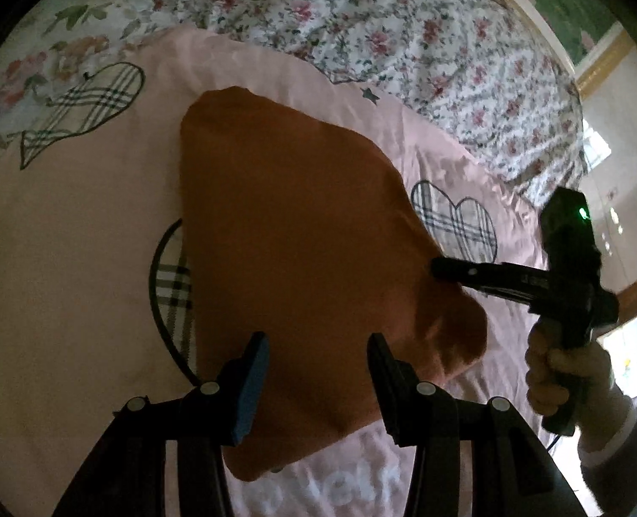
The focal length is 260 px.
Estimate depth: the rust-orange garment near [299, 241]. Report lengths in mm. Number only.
181

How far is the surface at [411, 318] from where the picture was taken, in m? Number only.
0.202

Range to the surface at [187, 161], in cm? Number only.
17.4

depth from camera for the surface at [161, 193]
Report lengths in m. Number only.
0.184

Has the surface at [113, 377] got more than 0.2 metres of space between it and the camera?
No

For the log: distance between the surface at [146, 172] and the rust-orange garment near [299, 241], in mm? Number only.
153

